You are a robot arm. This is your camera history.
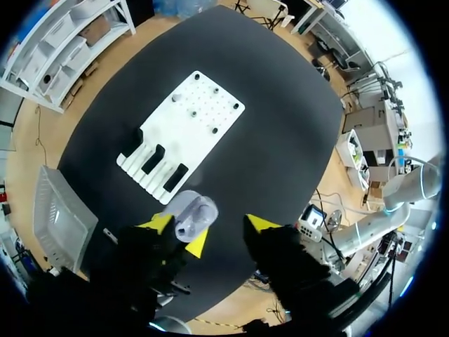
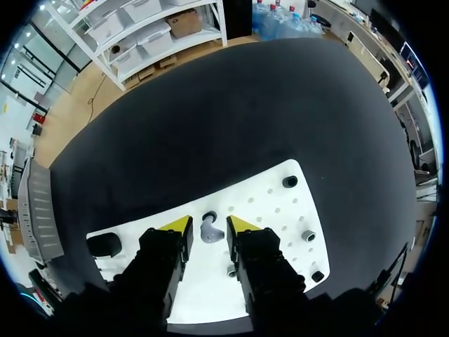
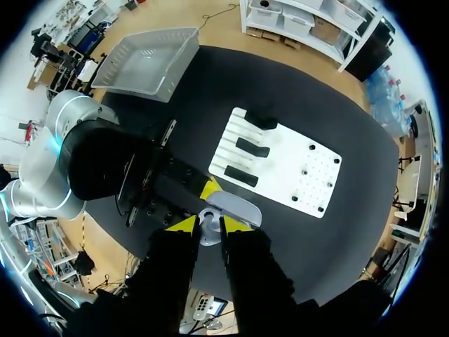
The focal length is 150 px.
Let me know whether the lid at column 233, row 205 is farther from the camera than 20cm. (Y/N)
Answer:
N.
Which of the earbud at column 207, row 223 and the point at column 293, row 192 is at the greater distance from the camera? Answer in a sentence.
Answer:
The point at column 293, row 192 is further.
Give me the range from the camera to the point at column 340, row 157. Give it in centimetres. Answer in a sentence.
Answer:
It's about 26.5cm away.
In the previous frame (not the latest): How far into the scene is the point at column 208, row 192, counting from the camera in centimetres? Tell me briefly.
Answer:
Estimated at 14.1cm.
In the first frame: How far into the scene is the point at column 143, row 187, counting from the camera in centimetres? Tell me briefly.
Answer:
Roughly 29.8cm from the viewpoint.
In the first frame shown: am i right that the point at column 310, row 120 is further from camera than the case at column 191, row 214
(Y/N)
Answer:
Y.
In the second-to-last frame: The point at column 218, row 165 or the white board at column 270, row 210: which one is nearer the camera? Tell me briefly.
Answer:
Going with the white board at column 270, row 210.
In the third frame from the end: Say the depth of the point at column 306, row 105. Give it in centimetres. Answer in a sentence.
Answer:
The depth is 37.6cm.
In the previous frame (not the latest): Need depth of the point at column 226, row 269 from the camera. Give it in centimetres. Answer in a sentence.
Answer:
It's roughly 11.7cm from the lens.
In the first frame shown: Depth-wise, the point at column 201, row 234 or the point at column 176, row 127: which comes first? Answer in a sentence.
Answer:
It's the point at column 201, row 234.
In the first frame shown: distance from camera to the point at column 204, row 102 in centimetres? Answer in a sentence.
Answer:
The depth is 32.1cm.
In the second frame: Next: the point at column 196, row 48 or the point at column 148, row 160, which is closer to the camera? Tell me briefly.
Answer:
The point at column 148, row 160, I think.
